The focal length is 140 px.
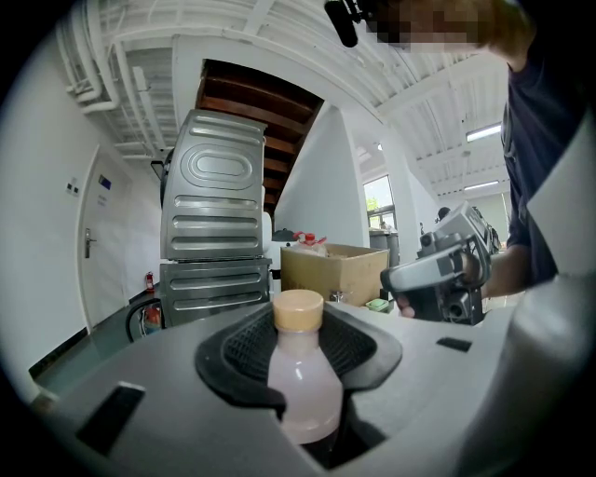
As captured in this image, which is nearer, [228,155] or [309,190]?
[228,155]

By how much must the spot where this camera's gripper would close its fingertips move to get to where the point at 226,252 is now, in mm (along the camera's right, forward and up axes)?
(-332, 495, -17)

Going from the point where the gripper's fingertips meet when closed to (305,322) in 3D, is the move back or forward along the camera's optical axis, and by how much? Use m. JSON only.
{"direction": "back", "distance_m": 0.031}

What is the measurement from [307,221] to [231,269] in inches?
50.71

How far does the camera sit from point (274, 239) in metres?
1.458

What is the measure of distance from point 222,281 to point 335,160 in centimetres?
144.4

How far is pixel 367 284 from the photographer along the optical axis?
0.706m

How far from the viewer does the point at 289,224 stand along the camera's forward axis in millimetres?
2185

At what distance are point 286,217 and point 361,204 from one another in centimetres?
135.5

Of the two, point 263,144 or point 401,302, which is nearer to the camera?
point 401,302

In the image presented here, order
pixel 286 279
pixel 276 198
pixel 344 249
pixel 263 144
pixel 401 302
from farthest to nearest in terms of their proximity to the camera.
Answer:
pixel 276 198 > pixel 344 249 > pixel 286 279 > pixel 263 144 > pixel 401 302

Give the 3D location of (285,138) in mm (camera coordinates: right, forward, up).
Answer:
(-148, 1544, 1231)

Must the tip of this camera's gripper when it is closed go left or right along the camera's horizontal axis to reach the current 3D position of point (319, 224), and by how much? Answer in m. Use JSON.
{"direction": "right", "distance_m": 0.246}

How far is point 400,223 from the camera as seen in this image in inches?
59.15

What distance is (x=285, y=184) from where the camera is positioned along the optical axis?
2.000 m

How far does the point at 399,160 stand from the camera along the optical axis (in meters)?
1.448

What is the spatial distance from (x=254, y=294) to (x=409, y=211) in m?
1.818

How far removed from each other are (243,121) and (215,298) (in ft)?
3.233

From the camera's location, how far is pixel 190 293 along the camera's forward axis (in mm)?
501

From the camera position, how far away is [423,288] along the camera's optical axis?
128 millimetres

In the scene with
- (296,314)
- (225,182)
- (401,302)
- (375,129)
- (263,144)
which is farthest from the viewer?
(375,129)

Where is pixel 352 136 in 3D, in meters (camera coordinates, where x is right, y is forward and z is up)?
(0.568, 1.216, 1.036)

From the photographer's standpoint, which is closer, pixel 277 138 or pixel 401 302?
pixel 401 302

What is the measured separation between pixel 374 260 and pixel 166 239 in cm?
104.2

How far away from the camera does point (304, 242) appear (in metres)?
0.898

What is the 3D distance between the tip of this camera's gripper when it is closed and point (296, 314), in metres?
0.032

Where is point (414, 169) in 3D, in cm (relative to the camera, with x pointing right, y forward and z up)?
(276.4, 255.0, 159.6)
